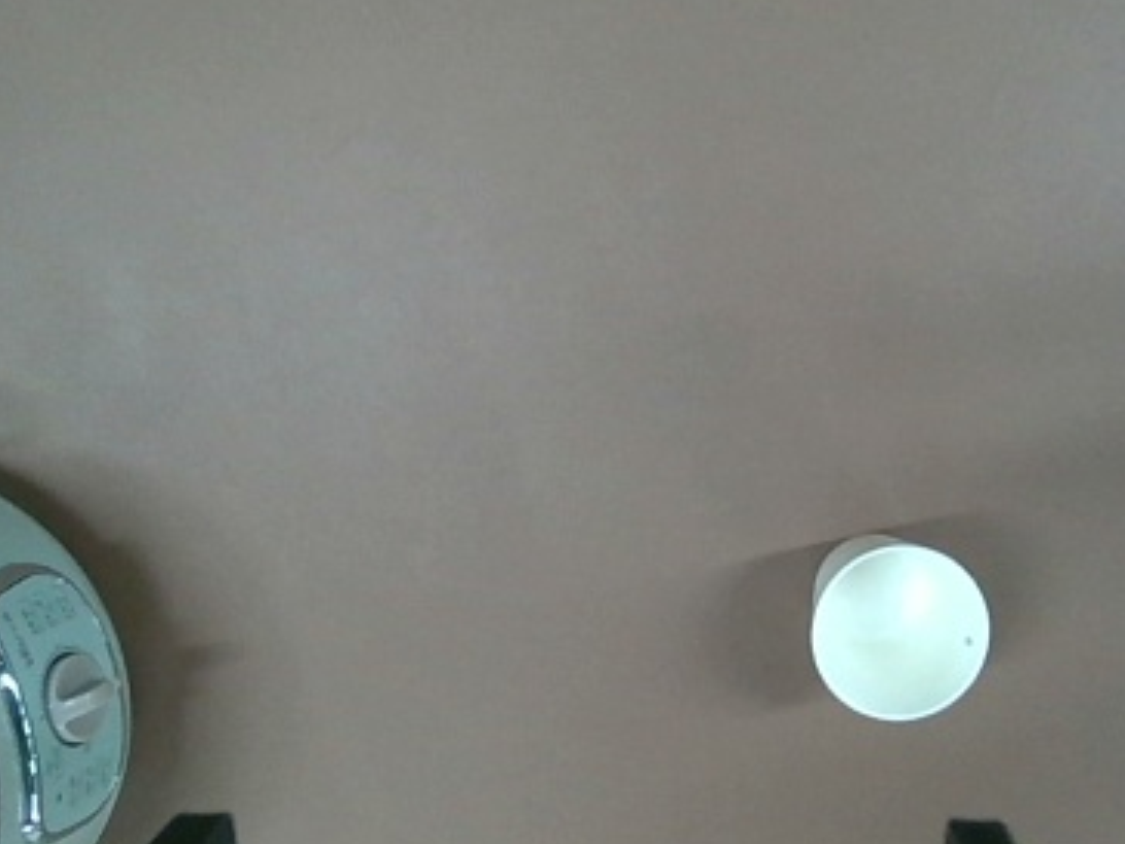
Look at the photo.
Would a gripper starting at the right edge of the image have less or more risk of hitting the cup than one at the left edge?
more
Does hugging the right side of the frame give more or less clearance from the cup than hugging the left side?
less
